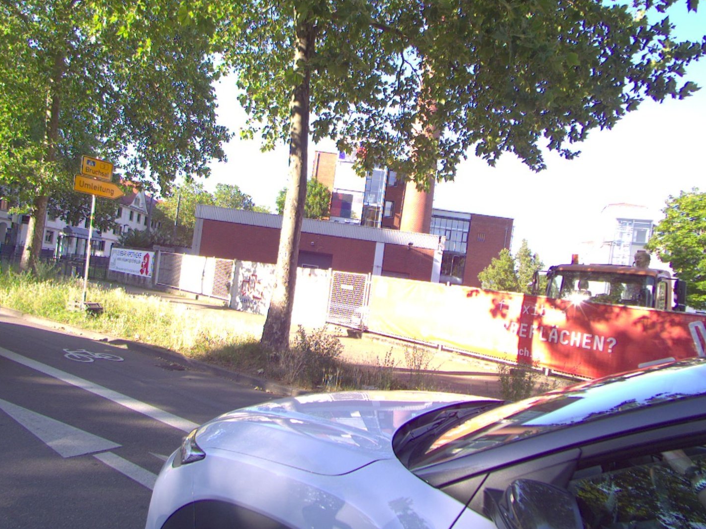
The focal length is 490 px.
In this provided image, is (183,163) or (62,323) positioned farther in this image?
(183,163)

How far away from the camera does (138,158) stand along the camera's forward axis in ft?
67.1

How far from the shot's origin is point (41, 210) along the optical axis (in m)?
15.1

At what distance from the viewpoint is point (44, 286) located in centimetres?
1231

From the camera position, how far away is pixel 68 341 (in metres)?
7.95

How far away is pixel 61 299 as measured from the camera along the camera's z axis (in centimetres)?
1136

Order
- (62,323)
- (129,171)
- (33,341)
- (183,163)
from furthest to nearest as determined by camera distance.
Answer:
(183,163), (129,171), (62,323), (33,341)

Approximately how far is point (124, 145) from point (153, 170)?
1.68 m

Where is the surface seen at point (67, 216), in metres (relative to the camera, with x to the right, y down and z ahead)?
(-34.76, -5.63, 56.68)

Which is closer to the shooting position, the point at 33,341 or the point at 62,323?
the point at 33,341

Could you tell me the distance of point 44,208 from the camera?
15243mm

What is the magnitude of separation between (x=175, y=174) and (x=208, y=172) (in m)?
1.93

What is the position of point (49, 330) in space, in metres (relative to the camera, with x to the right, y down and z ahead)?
(-5.90, 1.21, 8.96)

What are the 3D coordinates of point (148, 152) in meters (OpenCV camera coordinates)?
(-8.65, -4.53, 20.03)

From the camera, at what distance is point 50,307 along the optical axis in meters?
10.1

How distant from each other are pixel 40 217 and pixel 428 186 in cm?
1265

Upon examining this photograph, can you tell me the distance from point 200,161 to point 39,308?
1055 centimetres

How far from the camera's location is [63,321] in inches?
376

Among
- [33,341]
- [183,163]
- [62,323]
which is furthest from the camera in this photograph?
[183,163]

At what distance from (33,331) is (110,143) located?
11.5 meters

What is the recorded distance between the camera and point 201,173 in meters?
18.0

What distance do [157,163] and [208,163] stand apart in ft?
6.60
